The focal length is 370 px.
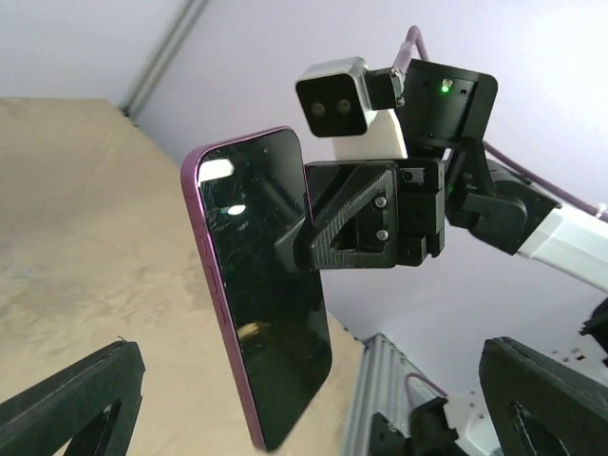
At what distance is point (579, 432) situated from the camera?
0.201ft

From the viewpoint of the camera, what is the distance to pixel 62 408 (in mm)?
66

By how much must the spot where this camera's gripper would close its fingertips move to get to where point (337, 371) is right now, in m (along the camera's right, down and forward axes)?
(0.054, 0.211, 0.540)

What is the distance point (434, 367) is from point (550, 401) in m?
0.830

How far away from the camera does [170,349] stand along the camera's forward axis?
0.442 metres

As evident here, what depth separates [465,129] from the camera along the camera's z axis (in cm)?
28.7

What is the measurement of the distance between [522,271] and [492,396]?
71.6 centimetres

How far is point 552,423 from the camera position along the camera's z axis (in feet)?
0.224

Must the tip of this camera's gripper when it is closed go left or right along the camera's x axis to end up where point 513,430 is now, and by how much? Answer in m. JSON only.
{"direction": "right", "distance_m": 0.044}

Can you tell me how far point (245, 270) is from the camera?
0.500 ft

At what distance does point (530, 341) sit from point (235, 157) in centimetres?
81.4

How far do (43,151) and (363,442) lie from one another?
627 millimetres

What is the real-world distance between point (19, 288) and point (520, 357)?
44.5 centimetres

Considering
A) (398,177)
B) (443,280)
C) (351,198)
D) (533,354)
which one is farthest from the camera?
(443,280)

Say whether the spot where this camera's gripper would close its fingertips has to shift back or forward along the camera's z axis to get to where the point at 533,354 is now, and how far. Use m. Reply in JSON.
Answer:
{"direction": "back", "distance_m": 0.018}

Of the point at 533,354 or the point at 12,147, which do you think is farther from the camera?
the point at 12,147

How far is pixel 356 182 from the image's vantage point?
0.216 metres

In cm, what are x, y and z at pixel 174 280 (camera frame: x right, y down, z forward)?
(-18.4, 7.3, 52.1)

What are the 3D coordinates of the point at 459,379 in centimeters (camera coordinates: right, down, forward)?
(33.9, 33.1, 81.1)

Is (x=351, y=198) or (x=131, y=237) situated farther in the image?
(x=131, y=237)

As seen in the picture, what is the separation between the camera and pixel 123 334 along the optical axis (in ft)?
1.359

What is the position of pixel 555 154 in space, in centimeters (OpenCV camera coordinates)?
(42.8, -12.8, 62.9)

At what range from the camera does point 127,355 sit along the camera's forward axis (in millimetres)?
89

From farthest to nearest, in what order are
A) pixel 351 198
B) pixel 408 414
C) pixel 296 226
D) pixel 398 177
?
pixel 408 414, pixel 398 177, pixel 351 198, pixel 296 226

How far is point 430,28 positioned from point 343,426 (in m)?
0.653

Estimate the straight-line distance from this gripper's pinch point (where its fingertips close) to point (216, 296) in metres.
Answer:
0.063

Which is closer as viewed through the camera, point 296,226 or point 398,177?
point 296,226
